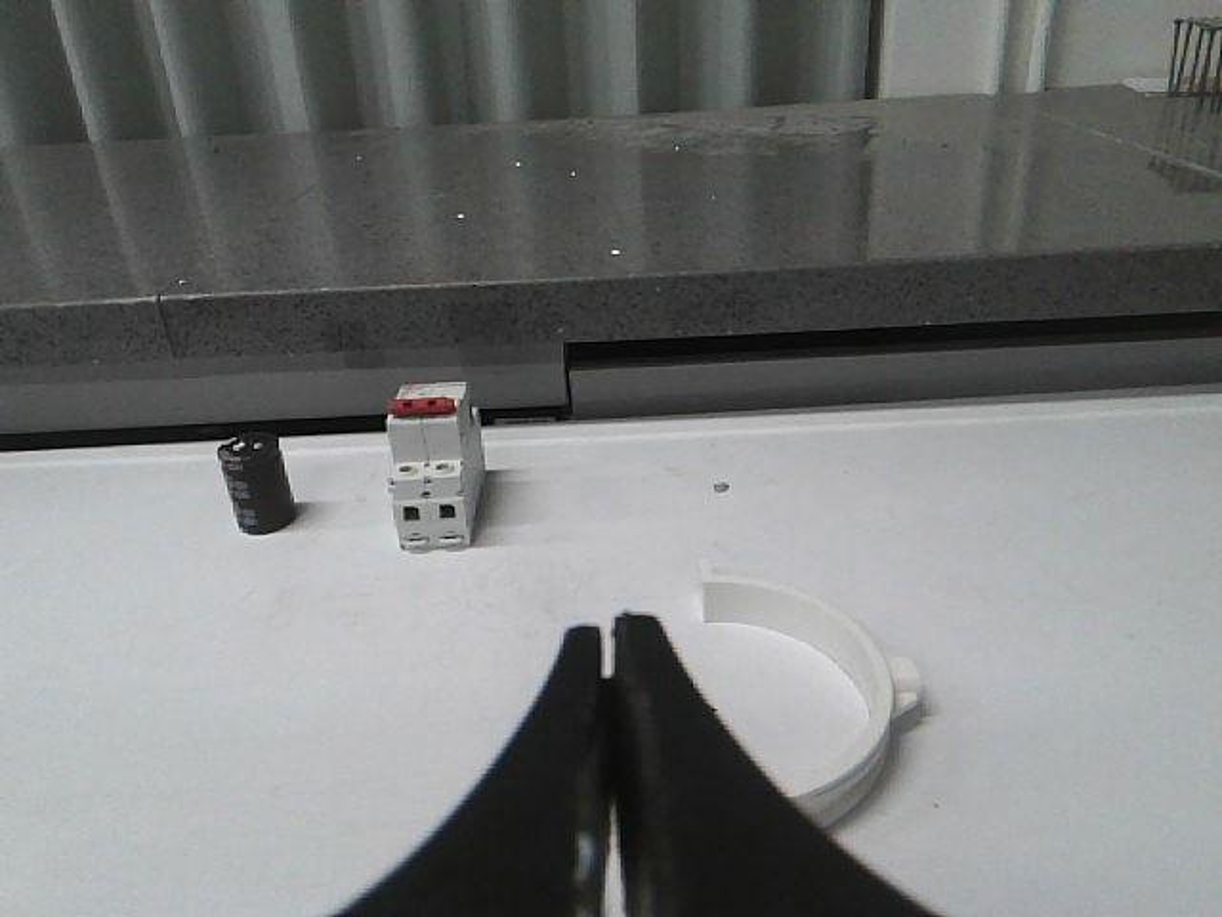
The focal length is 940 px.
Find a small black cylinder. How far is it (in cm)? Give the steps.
Location: (252, 463)
Endpoints: (244, 435), (269, 531)
Apparent size = sqrt((269 - 244)**2 + (531 - 435)**2) = 99 px
Real size ~ 5.2 cm
Depth = focal length * real size / apparent size = 940 * 5.2 / 99 = 49.4 cm
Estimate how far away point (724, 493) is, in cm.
50.3
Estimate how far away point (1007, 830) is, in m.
0.31
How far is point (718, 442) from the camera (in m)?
0.56
